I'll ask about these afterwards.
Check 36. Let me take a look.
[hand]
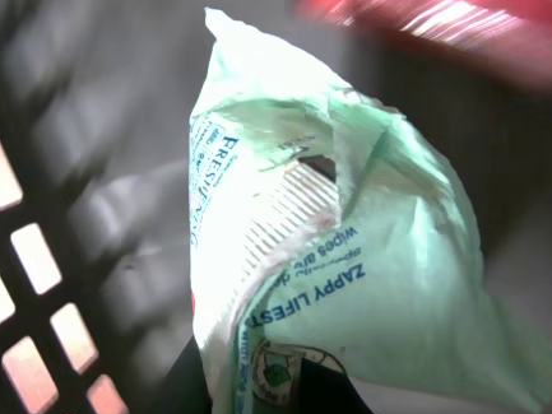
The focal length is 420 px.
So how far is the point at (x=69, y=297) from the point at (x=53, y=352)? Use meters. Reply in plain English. 0.021 m
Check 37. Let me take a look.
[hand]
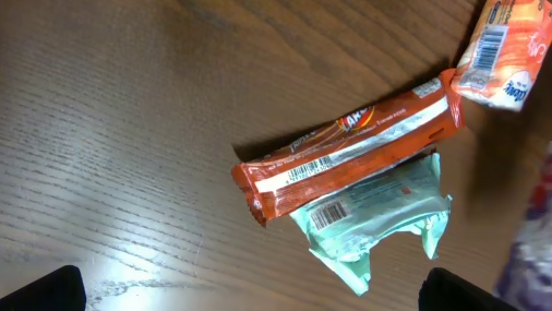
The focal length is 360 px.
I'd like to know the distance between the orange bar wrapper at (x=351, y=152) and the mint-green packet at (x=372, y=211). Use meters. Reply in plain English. Just about 0.043 m.
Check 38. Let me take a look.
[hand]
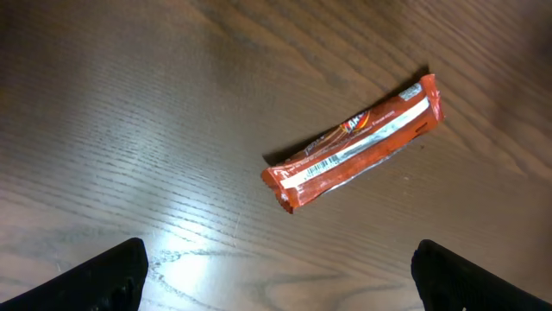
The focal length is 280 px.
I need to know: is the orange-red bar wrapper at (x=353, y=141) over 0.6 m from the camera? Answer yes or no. No
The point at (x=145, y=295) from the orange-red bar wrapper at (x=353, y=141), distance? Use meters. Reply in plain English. Around 0.247 m, point to point.
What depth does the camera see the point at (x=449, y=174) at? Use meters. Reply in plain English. That's 0.305 m.
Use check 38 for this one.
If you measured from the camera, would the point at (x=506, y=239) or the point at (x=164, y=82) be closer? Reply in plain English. Looks like the point at (x=164, y=82).
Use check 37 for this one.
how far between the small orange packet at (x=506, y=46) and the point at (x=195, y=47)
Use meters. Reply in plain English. 0.203 m or so.
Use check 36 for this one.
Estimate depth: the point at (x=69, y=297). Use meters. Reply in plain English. The camera is 0.161 m from the point at (x=69, y=297).
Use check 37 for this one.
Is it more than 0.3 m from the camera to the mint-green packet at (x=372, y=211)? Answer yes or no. No
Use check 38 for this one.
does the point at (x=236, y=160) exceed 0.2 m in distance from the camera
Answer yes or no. Yes
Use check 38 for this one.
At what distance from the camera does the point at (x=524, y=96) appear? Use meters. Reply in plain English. 0.294 m.
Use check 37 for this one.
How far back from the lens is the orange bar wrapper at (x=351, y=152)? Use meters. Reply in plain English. Estimated at 0.246 m.
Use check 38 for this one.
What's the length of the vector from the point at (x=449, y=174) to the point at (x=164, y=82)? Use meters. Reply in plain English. Straight line: 0.300 m.
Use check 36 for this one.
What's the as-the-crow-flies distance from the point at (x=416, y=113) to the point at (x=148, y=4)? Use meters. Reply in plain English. I get 0.101 m.
